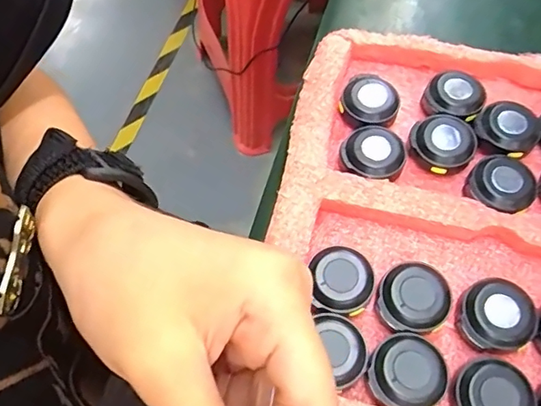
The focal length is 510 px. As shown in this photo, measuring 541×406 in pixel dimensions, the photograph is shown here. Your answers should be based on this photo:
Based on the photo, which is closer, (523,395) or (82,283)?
(82,283)

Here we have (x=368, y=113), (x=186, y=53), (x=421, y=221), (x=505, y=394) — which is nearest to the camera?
(x=505, y=394)

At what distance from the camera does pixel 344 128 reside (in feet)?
0.86

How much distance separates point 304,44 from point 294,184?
119.2cm

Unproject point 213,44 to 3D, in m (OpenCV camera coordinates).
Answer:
(-0.145, -0.402, 1.303)

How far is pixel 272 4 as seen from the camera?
884mm

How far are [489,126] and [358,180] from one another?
0.241 feet

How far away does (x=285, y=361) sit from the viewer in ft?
0.45

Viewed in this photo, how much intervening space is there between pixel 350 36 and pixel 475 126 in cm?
8.3

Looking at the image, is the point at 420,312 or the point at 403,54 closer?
the point at 420,312

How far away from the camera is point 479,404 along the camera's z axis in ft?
0.63

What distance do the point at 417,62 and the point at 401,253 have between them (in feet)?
0.36

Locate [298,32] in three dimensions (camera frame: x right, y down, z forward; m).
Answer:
(0.072, -0.446, 1.346)

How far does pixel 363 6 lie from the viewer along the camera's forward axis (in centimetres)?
32.4

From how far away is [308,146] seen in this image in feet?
0.81

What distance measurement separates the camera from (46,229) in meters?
0.17

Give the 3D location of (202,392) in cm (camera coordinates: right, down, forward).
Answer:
(-1.8, 5.0, 13.6)

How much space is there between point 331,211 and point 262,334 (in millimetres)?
112

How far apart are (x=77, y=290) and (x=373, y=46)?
0.666 feet

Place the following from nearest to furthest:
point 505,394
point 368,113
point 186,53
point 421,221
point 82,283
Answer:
1. point 82,283
2. point 505,394
3. point 421,221
4. point 368,113
5. point 186,53

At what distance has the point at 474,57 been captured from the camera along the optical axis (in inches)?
10.76

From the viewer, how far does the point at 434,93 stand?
0.26m
